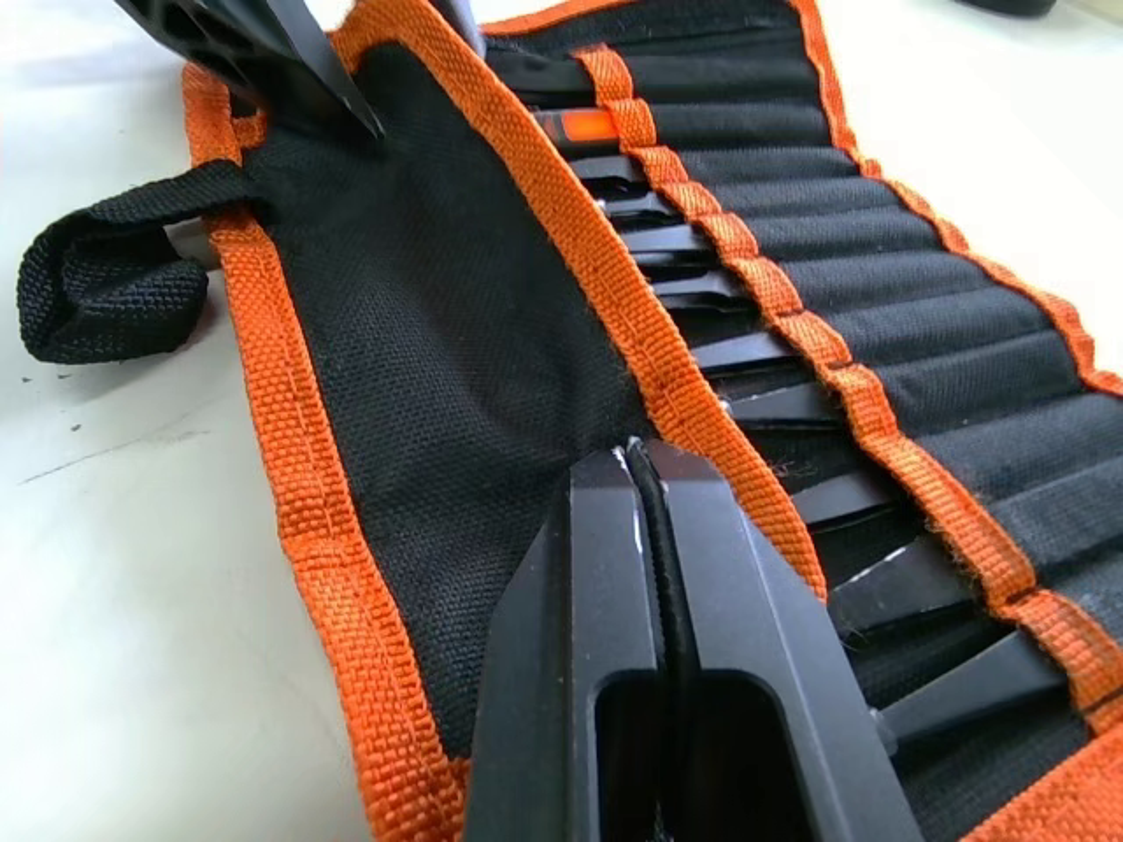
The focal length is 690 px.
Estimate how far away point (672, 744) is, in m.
0.06
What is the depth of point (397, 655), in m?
0.09
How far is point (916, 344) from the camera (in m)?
0.14
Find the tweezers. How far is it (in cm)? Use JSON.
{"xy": [772, 342], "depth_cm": 13.2}
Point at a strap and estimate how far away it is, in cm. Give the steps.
Pixel: (106, 281)
Opposite edges: (118, 197), (170, 350)
Size in pixels = √((170 − 118)² + (350 − 197)²) = 162 px
Real size ≈ 2.6 cm
Depth = focal length × real size ÷ size in pixels = 690 × 2.6 ÷ 162 = 11.1 cm
